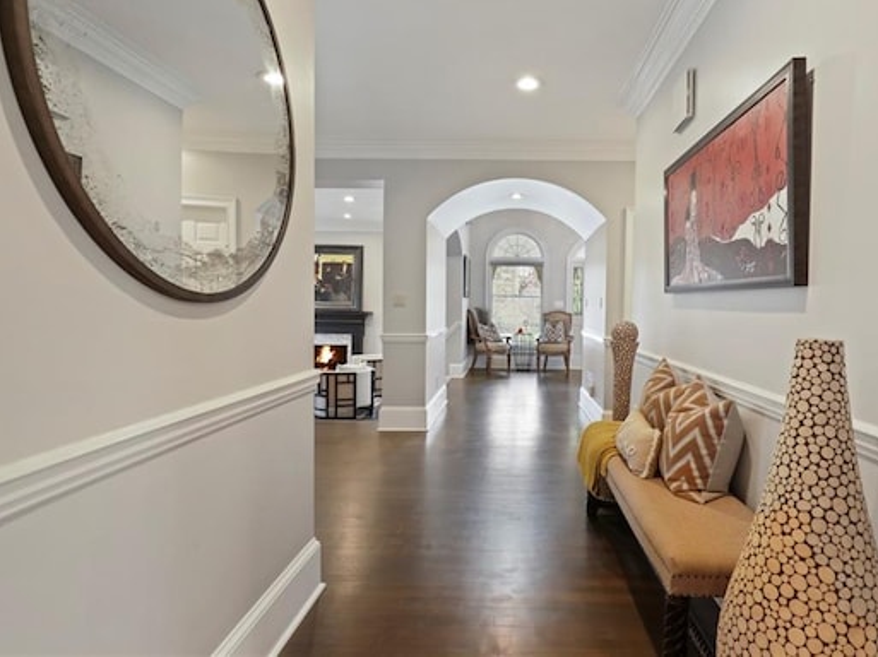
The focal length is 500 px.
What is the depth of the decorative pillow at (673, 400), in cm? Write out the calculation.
Edges: (646, 419), (706, 384)
True span ~ 29.3 cm
Apparent span = sqrt((706 - 646)**2 + (419 - 384)**2) = 69 px
Distance = focal length * true span / apparent span = 500 * 29.3 / 69 = 212.3 cm
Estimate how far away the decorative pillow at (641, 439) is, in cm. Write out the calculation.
Edges: (638, 409), (638, 476)
True span ~ 27.4 cm
Apparent span = 476 - 409 = 67 px
Distance = focal length * true span / apparent span = 500 * 27.4 / 67 = 204.5 cm
